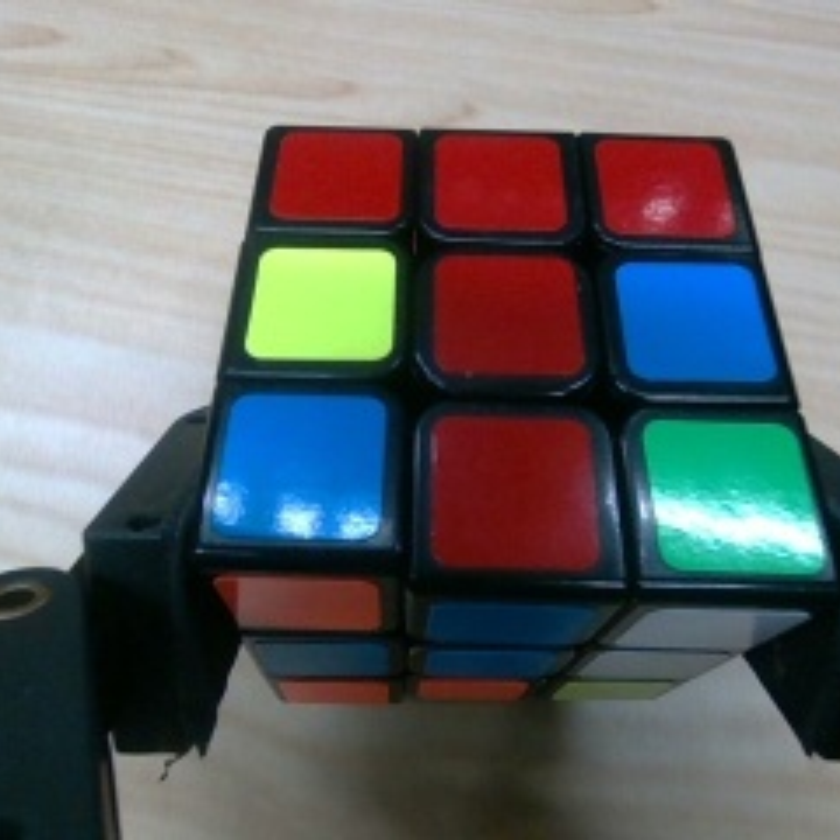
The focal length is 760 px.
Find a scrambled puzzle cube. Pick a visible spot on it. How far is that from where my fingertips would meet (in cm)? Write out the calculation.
Where the fingertips would meet: pixel (461, 463), depth: about 11.2 cm
Scrambled puzzle cube: pixel (512, 516), depth: about 6.5 cm
Forward = object depth - fingertip depth = 6.5 - 11.2 = -4.7 cm
Right of the fingertips: about 0.1 cm
Down from the fingertips: about 0.2 cm
Distance = sqrt(forward^2 + right^2 + down^2) = sqrt((-4.7)^2 + 0.1^2 + 0.2^2) = 4.7 cm
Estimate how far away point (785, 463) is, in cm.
6.8
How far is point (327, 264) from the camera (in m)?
0.078
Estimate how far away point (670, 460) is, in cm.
6.7
